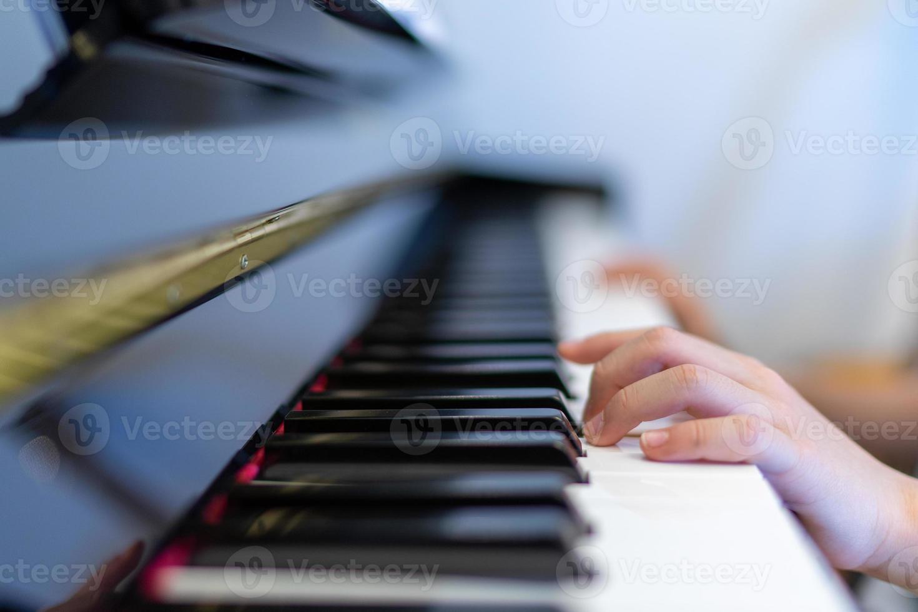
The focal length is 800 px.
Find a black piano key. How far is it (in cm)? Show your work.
Pixel: (402, 556)
Opposite edges: (193, 553), (564, 567)
Size in the image = √((564 − 193)² + (567 − 553)²) = 371 px
Actual size ≈ 9.2 cm
Distance = focal length × actual size / size in the image = 800 × 9.2 / 371 = 19.8 cm
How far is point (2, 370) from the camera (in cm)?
16.6
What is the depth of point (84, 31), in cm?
20.8
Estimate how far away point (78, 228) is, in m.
0.266
